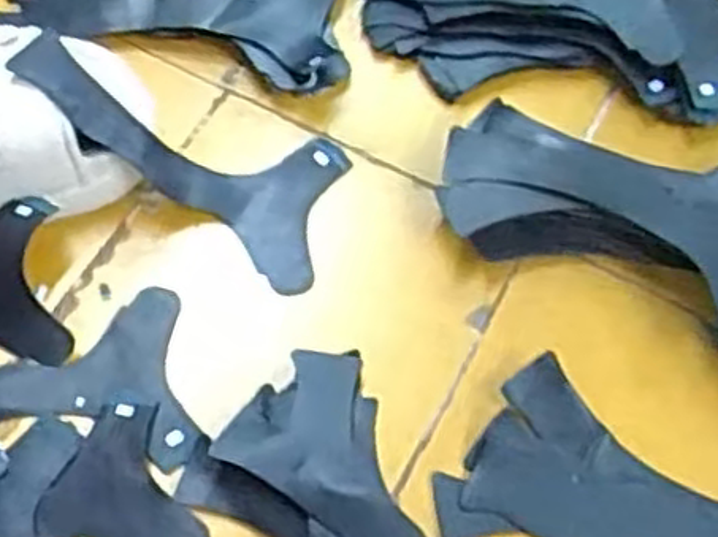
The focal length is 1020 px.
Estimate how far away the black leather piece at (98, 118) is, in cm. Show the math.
Endpoints: (22, 50), (313, 283)
Physical size ≈ 20.6 cm
Size in the image = √((313 - 22)² + (283 - 50)²) = 373 px
Distance from the camera = focal length · physical size / size in the image = 1020 · 20.6 / 373 = 56.3 cm
